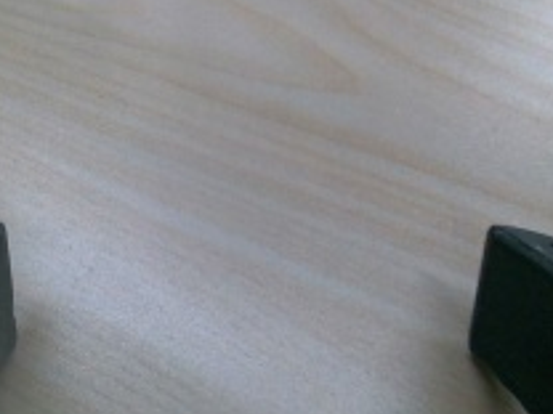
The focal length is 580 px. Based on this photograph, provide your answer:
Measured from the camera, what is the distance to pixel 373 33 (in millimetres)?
144

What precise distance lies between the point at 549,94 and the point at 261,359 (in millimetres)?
90

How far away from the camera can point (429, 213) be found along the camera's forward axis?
12.0cm

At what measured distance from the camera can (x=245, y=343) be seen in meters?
0.101

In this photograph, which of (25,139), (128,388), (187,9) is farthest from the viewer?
(187,9)

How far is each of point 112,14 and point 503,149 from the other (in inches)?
3.70

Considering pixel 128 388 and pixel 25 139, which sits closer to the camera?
pixel 128 388

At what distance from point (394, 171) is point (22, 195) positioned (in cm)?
7.6

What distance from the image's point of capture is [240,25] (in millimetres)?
140

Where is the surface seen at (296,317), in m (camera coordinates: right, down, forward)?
(0.003, 0.020, 0.105)

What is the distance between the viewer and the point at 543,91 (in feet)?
0.460

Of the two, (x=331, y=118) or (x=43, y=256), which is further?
(x=331, y=118)

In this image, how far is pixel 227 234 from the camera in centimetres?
11.2

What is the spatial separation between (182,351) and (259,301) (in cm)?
1.7

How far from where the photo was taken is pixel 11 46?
0.424 feet

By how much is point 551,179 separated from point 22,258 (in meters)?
0.107

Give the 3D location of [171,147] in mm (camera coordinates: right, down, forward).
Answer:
(-22, -13, 120)

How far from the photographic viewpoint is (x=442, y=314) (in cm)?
10.9

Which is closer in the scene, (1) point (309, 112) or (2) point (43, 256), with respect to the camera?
(2) point (43, 256)

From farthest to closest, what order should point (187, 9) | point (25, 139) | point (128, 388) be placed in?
point (187, 9) → point (25, 139) → point (128, 388)

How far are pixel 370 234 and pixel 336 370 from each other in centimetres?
2.8

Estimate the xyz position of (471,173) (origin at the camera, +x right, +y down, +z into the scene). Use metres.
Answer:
(0.039, -0.007, 0.126)

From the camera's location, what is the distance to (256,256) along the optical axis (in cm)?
11.0
